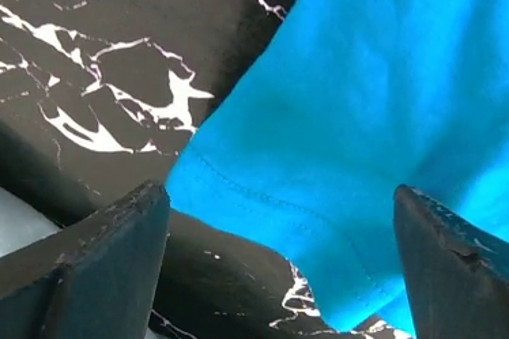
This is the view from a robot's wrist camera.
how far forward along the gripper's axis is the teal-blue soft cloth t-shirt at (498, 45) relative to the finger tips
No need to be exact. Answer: 2 cm
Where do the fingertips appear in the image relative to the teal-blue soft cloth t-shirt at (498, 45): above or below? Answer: Below
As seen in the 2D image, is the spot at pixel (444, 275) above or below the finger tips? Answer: Below
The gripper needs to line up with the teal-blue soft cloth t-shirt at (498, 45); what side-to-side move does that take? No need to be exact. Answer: Right: 5 cm
